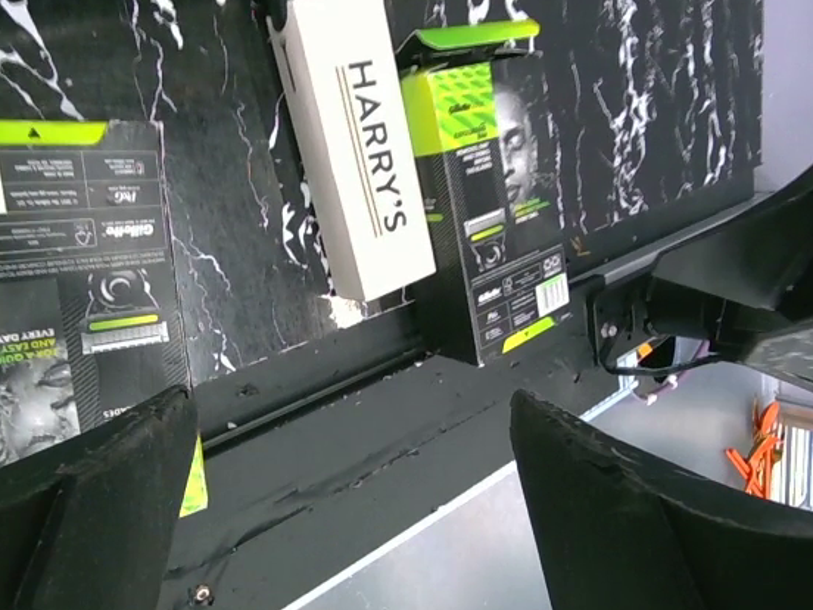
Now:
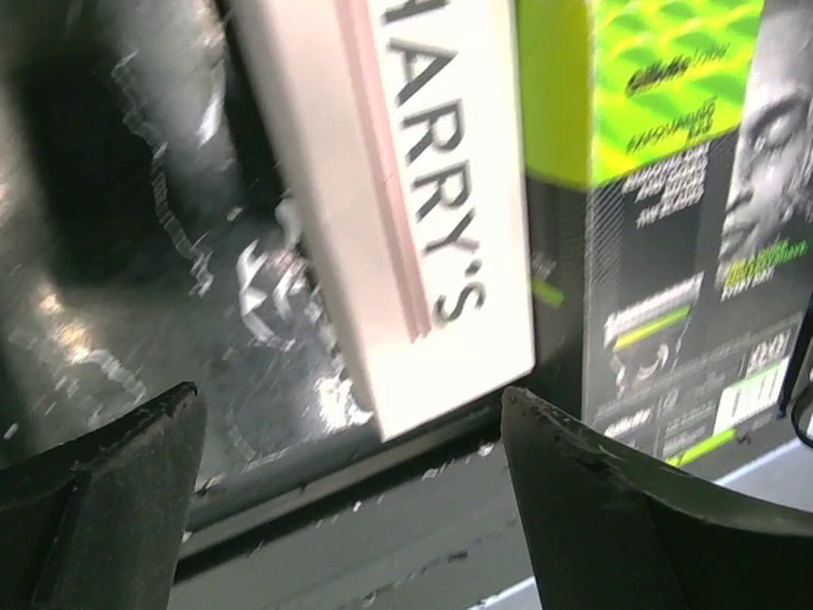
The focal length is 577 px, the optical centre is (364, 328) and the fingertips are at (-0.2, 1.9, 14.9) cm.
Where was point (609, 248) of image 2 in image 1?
[457, 182]
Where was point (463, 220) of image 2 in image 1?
[391, 178]
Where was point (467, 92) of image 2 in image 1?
[387, 119]
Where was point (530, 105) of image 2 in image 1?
[413, 124]
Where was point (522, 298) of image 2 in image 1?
[423, 224]
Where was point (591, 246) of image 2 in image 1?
[449, 180]
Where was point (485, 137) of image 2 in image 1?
[396, 140]
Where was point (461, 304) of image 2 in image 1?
[395, 222]
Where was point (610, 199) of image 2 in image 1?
[452, 158]
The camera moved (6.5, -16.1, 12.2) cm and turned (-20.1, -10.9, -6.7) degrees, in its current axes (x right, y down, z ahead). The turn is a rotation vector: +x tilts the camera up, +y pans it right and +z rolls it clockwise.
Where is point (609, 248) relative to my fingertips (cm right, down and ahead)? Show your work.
In image 1: (457, 182)
Lens distortion: small
With the camera's turn undone = (457, 182) rotated by (20.1, 10.9, 6.7) degrees = (638, -60)
Disparity in y = -60 − 248 = -308 px
Pixels from centre = -60 − 328 = -388 px
Depth = (focal length × move down − pixels from centre × move ahead) / disparity = (577 × (-16.1) − (-388) × 12.2) / (-308) = (-9289.7 − (-4733.6)) / (-308) = -4556.1 / (-308) = 14.8 cm
Right of the camera = (x − centre x) × depth / focal length = (609 − 364) × 14.8 / 577 = 6.3 cm
Down from the camera = (y − centre y) × depth / focal length = (248 − 328) × 14.8 / 577 = -2.1 cm
From the fingertips = (right, down, depth) − fingertips = (6.3, -2.1, 14.8) − (-0.2, 1.9, 14.9) = (6.5, -4.0, -0.1) cm
Is that point where the fingertips would close? no
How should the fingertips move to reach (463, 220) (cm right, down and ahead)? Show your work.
In image 1: (391, 178)
Lens distortion: small
With the camera's turn undone = (391, 178) rotated by (20.1, 10.9, 6.7) degrees = (555, -69)
Disparity in y = -69 − 220 = -289 px
Pixels from centre = -69 − 328 = -397 px
Depth = (focal length × move down − pixels from centre × move ahead) / disparity = (577 × (-16.1) − (-397) × 12.2) / (-289) = (-9289.7 − (-4843.4)) / (-289) = -4446.3 / (-289) = 15.4 cm
Right of the camera = (x − centre x) × depth / focal length = (463 − 364) × 15.4 / 577 = 2.6 cm
Down from the camera = (y − centre y) × depth / focal length = (220 − 328) × 15.4 / 577 = -2.9 cm
From the fingertips = (right, down, depth) − fingertips = (2.6, -2.9, 15.4) − (-0.2, 1.9, 14.9) = (2.8, -4.8, 0.5) cm
Is that point where the fingertips would close? no
